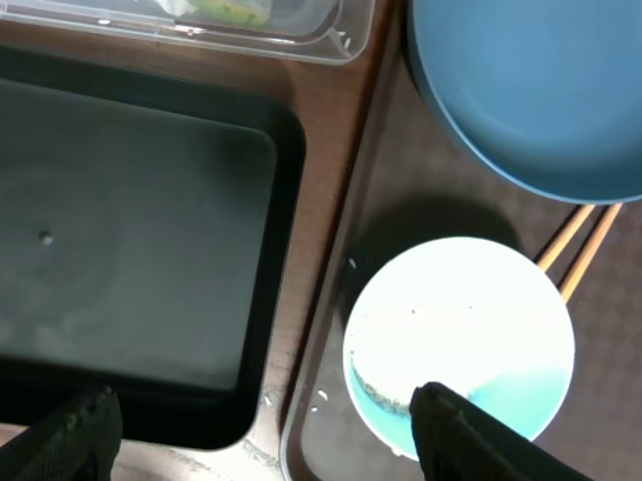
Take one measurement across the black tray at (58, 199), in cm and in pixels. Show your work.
True size ≈ 19.6 cm
Edges: (16, 422), (64, 59)
Apparent size = √((64 − 16)² + (422 − 59)²) = 366 px
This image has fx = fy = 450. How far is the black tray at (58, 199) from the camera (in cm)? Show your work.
Depth = focal length × true size ÷ apparent size = 450 × 19.6 ÷ 366 = 24.1 cm
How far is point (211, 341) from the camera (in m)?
0.28
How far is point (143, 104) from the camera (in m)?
0.26
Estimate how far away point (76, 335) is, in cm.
26.9
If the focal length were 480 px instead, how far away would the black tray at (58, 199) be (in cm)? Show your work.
Depth = focal length × true size ÷ apparent size = 480 × 19.6 ÷ 366 = 25.7 cm
